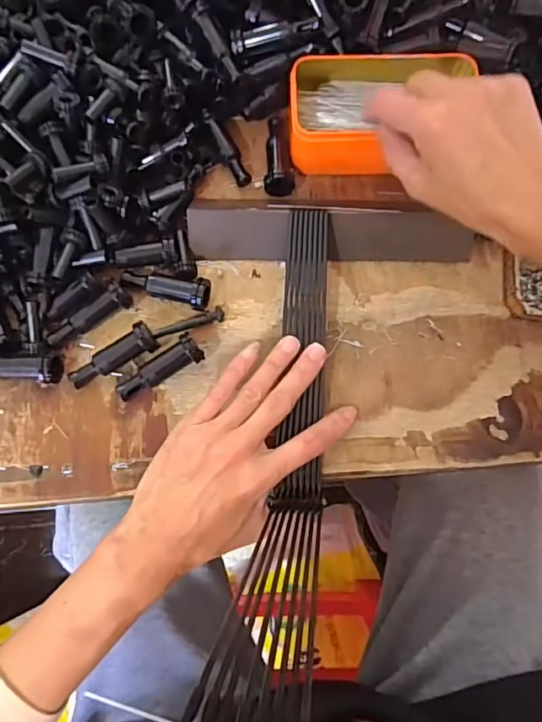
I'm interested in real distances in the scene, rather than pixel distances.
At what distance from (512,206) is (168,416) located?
26.7 cm

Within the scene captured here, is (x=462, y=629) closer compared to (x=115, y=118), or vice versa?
(x=115, y=118)

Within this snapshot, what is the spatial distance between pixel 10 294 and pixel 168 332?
120 millimetres

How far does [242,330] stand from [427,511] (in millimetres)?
224

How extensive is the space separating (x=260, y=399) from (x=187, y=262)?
4.91 inches

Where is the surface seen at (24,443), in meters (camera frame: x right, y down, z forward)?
(-0.176, 0.059, 0.385)

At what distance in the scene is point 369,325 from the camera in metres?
0.413

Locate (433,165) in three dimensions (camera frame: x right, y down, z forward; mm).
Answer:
(102, -123, 341)

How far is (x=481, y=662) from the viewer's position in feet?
1.442

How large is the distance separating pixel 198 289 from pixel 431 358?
0.182m

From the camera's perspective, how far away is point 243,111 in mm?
434

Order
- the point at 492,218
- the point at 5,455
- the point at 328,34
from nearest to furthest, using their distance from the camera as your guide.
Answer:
the point at 492,218
the point at 5,455
the point at 328,34

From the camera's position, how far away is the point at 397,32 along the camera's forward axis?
16.70 inches

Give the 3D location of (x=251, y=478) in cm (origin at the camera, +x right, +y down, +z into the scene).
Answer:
(-1.3, 7.6, 34.8)

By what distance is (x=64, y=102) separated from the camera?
1.238ft

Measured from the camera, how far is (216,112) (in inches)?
17.03

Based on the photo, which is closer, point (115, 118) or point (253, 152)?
point (115, 118)

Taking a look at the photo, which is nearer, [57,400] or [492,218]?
[492,218]

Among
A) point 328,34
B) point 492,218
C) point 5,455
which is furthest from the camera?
point 328,34

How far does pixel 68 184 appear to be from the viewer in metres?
0.385

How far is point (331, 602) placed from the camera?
3.340ft

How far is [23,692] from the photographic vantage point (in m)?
0.317

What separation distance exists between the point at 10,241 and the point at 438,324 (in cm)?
32.1
